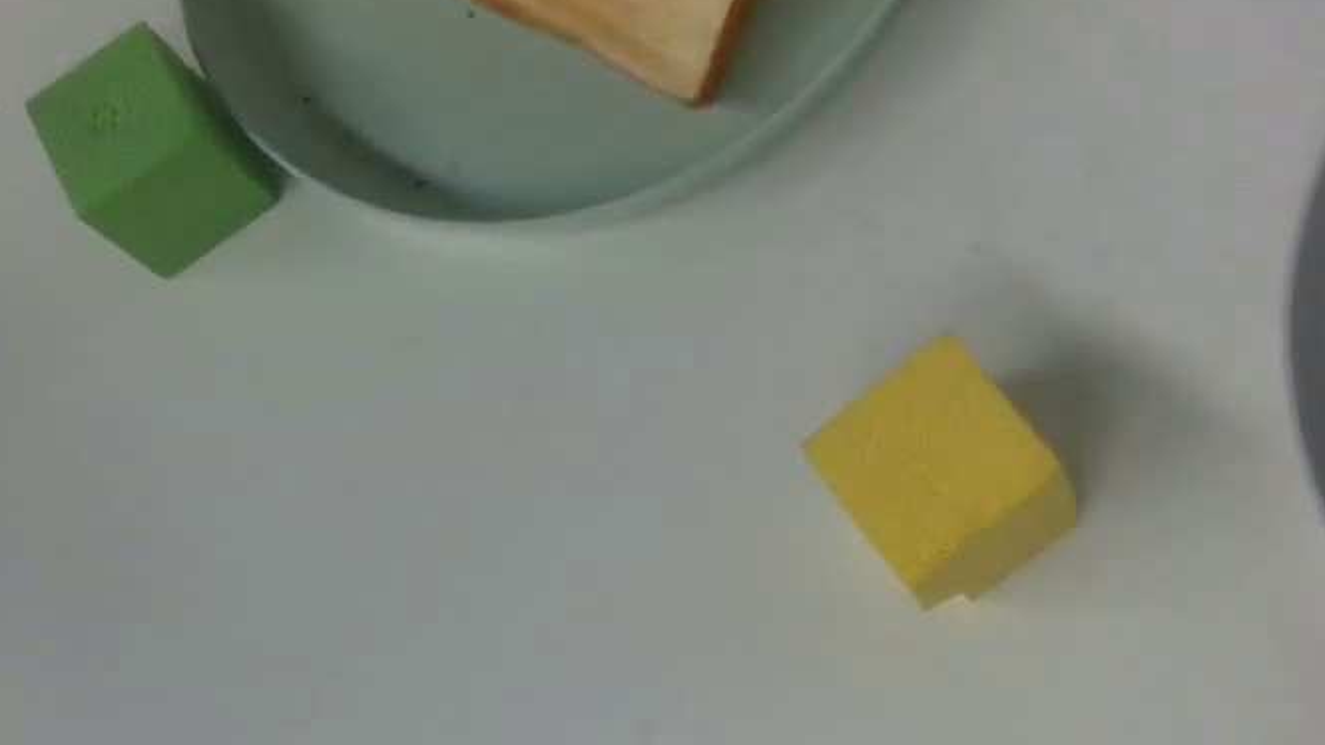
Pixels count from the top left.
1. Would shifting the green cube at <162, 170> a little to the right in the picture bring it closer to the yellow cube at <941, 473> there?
yes
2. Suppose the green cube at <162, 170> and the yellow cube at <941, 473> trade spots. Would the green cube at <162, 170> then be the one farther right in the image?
yes
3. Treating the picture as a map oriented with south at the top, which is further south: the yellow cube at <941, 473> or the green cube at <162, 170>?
the green cube
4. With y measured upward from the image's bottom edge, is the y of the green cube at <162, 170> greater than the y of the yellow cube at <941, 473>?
yes
